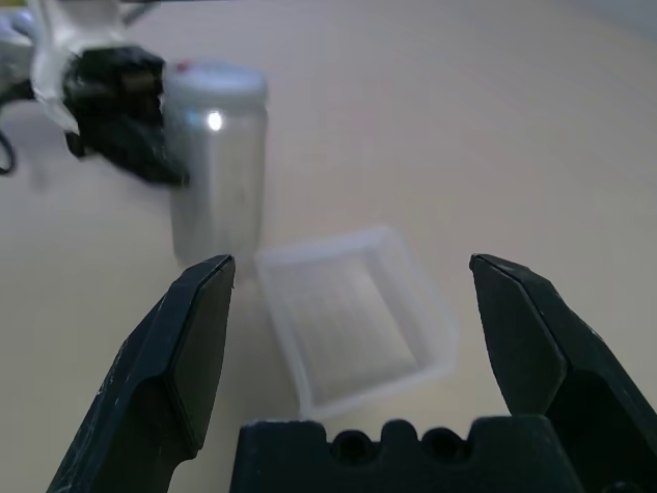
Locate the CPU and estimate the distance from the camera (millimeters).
Not in frame.
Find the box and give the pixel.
(x=353, y=313)
